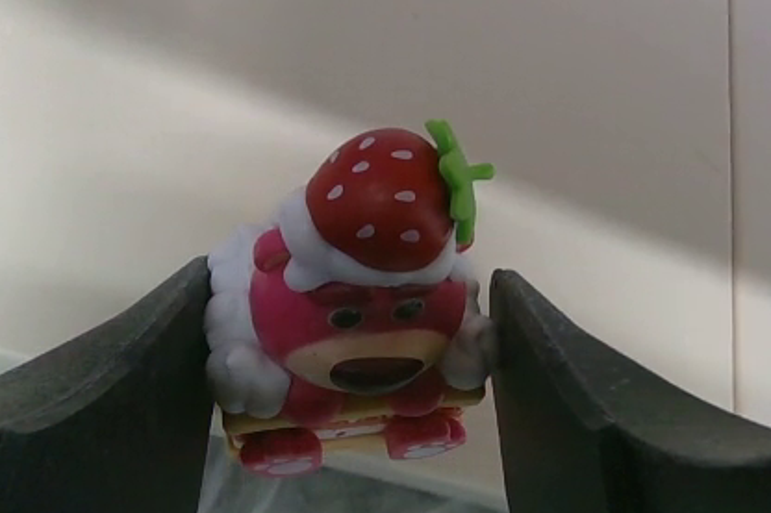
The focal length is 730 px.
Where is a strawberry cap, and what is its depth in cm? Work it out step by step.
Location: (379, 202)
Edges: (361, 133), (395, 272)
Span in pixels = √((395 - 361)² + (272 - 133)²) = 143 px
Physical span ≈ 2.2 cm
Depth = focal length × physical span / span in pixels = 730 × 2.2 / 143 = 11.2 cm
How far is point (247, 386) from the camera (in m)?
0.120
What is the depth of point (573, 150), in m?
0.212
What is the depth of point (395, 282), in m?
0.113
